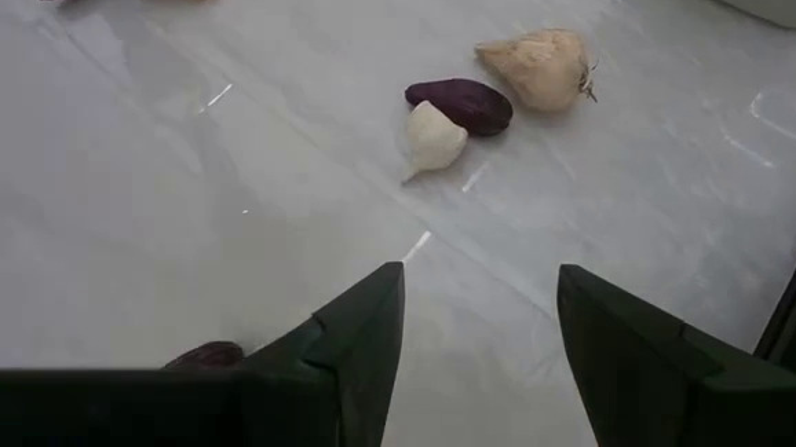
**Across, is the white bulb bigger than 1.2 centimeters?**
yes

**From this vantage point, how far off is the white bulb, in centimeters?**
22.7 centimeters

